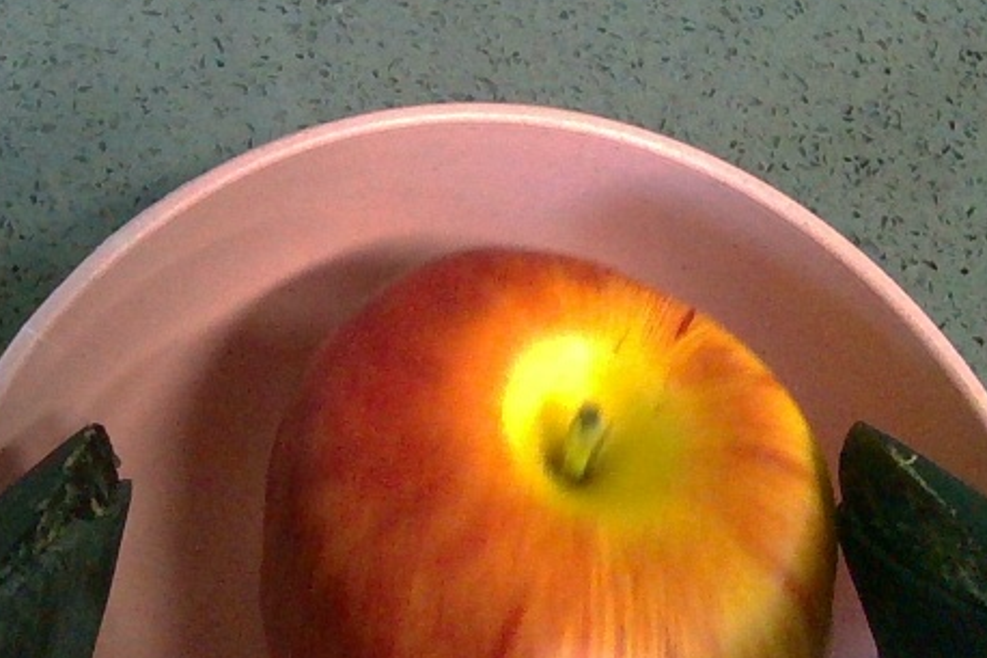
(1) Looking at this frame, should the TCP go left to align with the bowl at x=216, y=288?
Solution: Yes.
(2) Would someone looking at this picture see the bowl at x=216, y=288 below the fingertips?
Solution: No.
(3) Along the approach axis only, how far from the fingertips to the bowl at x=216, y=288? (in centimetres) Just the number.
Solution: 3.0
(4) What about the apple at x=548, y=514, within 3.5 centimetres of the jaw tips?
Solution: Yes.
